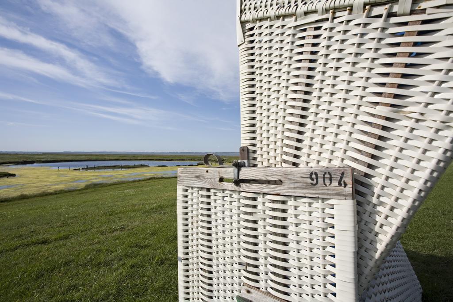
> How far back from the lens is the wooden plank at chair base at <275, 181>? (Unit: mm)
849 mm
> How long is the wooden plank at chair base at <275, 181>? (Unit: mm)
520 mm
